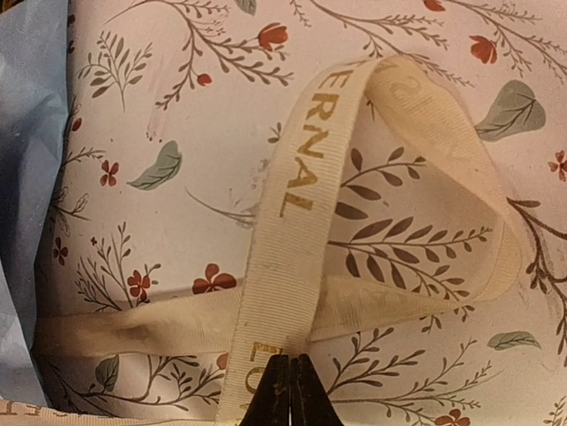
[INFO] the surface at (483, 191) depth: 82 mm
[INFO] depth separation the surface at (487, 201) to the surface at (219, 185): 21 mm
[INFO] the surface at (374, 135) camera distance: 90 mm
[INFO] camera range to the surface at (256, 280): 98 mm
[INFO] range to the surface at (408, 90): 87 mm
